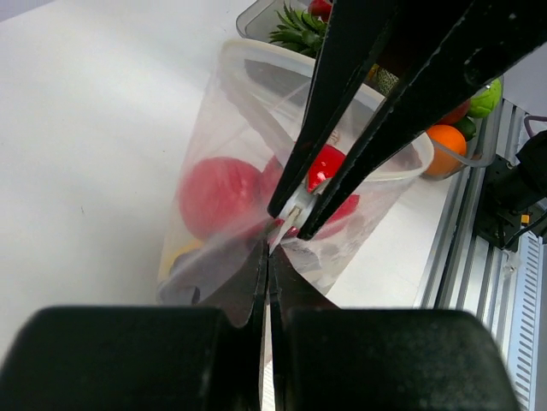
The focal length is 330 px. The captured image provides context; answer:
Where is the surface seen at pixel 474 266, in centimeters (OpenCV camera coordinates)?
(28.7, 8.3, 47.4)

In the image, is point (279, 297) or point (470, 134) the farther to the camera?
point (470, 134)

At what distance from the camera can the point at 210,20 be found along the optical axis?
1.998ft

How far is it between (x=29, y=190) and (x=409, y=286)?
472 mm

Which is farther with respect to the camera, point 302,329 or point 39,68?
point 39,68

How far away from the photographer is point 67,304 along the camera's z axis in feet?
1.063

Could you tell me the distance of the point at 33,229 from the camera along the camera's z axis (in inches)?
13.85

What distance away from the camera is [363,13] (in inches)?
3.30

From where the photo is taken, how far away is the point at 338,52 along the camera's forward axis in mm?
91

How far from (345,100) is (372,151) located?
17 mm

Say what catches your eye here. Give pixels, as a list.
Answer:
- clear film (214, 145)

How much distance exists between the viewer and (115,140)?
43.1cm

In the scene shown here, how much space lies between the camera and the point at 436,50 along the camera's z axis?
0.081 metres

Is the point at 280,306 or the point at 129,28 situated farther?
the point at 129,28

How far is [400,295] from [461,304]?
0.091 m

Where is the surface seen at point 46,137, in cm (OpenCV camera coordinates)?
(-28.4, -8.8, 40.9)

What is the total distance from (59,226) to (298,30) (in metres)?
0.465

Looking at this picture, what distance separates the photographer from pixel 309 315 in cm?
3.5
